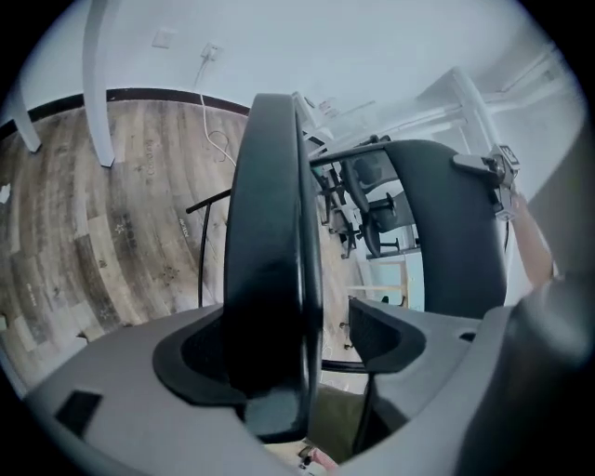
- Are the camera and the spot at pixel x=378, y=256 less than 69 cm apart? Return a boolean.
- False
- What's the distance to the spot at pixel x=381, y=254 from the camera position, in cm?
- 218 cm.
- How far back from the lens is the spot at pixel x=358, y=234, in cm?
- 176 cm.
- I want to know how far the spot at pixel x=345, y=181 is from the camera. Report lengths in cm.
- 109 cm.
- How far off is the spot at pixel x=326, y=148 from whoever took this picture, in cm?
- 187 cm.
